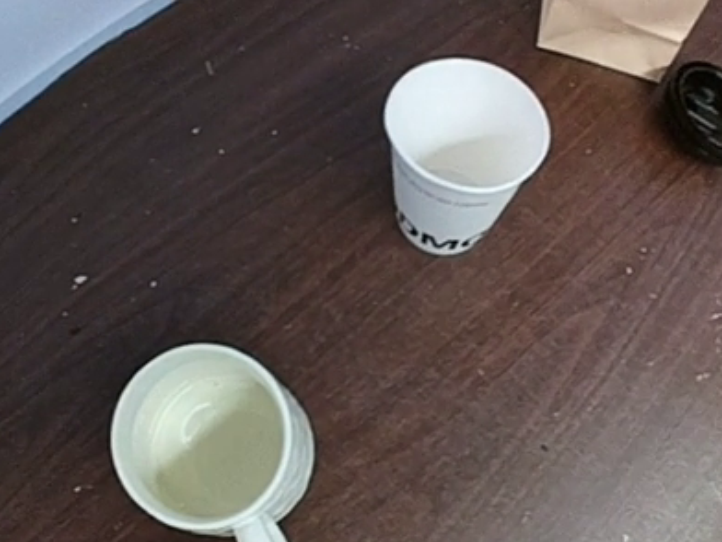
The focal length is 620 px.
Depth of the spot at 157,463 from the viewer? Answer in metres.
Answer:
about 0.317 metres
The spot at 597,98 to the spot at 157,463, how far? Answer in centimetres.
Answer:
about 41.7 centimetres
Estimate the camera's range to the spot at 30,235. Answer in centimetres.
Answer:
about 41.2 centimetres
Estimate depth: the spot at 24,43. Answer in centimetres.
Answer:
about 45.1 centimetres
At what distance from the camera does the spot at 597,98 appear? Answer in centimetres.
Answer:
about 46.4 centimetres
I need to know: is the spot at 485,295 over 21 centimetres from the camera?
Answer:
yes
